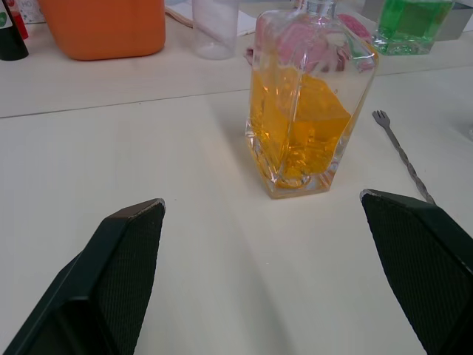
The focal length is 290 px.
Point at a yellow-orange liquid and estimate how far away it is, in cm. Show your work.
Pixel: (303, 148)
Edges: (277, 69), (323, 171)
Apparent size = sqrt((323 - 277)^2 + (171 - 69)^2) = 112 px
True size ≈ 8.5 cm
Distance = focal length * true size / apparent size = 290 * 8.5 / 112 = 22.0 cm
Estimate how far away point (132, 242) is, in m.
0.072
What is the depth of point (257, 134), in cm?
25.7
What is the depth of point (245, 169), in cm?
26.5
